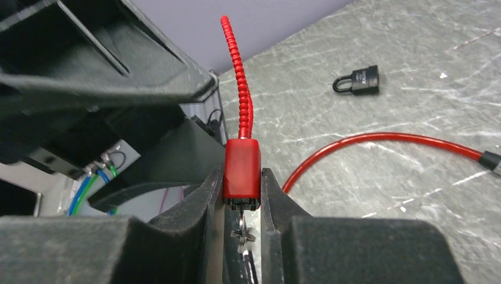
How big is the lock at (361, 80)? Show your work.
Real size ≈ 8.9 cm
Opposite edges: (333, 83), (378, 79)
Size in the image = √((378 − 333)² + (83 − 79)²) = 45 px
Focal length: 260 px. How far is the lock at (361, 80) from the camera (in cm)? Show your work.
Depth = focal length × real size ÷ size in the image = 260 × 8.9 ÷ 45 = 51.4 cm
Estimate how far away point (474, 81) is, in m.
0.43
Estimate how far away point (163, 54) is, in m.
0.11
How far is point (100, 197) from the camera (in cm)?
19.0
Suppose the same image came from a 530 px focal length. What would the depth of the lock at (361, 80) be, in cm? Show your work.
Depth = focal length × real size ÷ size in the image = 530 × 8.9 ÷ 45 = 104.8 cm
